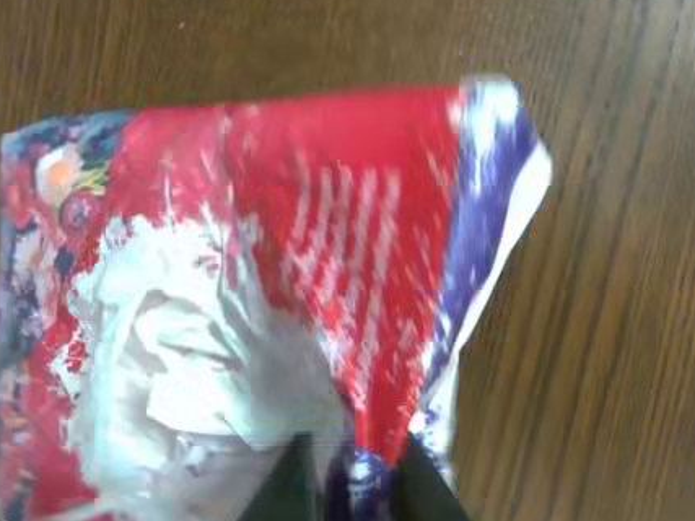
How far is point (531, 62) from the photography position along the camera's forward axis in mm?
167

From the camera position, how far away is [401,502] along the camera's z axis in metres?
0.076

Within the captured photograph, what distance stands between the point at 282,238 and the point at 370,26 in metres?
0.095

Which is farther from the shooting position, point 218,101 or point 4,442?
point 218,101

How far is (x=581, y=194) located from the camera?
0.167 metres

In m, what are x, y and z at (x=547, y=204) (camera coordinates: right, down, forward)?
(0.064, -0.018, 0.168)

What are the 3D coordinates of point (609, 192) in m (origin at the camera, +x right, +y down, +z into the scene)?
(0.083, -0.021, 0.166)

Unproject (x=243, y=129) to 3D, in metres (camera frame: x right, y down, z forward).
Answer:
(-0.022, -0.028, 0.115)

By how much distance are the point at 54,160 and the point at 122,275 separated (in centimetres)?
3.3

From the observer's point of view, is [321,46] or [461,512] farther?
[321,46]

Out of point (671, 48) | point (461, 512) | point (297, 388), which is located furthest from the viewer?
point (671, 48)

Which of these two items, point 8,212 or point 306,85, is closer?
point 8,212

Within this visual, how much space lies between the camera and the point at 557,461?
6.68 inches

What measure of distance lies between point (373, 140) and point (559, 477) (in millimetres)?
129

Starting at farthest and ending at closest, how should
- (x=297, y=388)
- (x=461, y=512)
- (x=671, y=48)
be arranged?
(x=671, y=48) > (x=297, y=388) > (x=461, y=512)

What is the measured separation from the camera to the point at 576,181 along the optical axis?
167 mm

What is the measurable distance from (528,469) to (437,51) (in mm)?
139

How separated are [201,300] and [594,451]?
13.5cm

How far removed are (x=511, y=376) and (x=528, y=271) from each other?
0.114 feet

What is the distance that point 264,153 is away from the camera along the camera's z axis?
113 millimetres

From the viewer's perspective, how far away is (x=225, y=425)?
115 mm

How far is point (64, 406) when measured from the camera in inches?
4.74

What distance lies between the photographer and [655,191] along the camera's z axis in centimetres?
16.5
